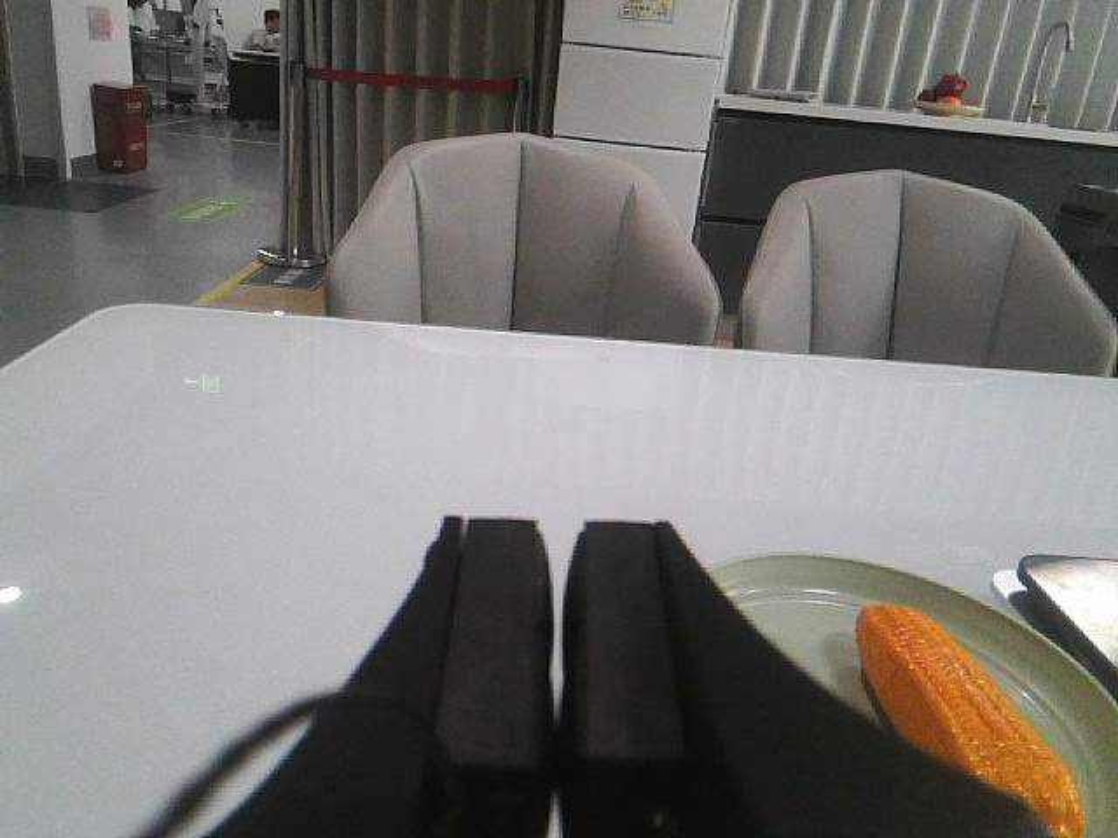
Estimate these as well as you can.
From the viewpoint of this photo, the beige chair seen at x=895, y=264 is 120.5 centimeters away.
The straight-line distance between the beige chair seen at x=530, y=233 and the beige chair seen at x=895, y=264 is 51.3 centimeters.
